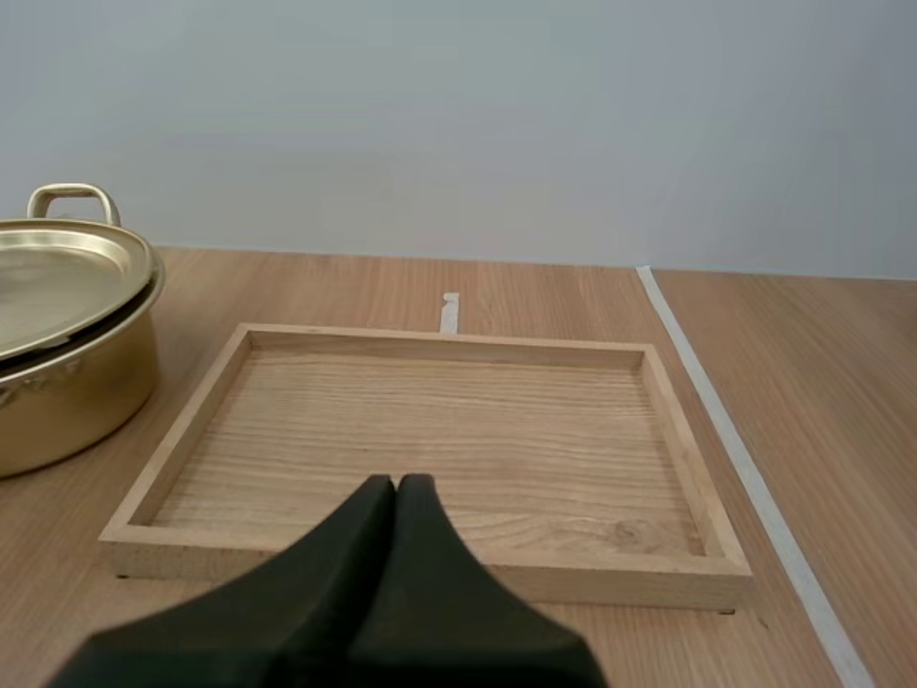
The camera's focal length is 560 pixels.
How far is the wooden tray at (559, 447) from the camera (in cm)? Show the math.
True span ≈ 25.7 cm
Opposite edges: (158, 449), (709, 479)
Span in pixels = √((709 - 158)² + (479 - 449)²) = 552 px
Distance from the camera = focal length · true span / span in pixels = 560 · 25.7 / 552 = 26.1 cm
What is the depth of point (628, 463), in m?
0.282
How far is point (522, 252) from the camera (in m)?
0.472
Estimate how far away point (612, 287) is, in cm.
44.7
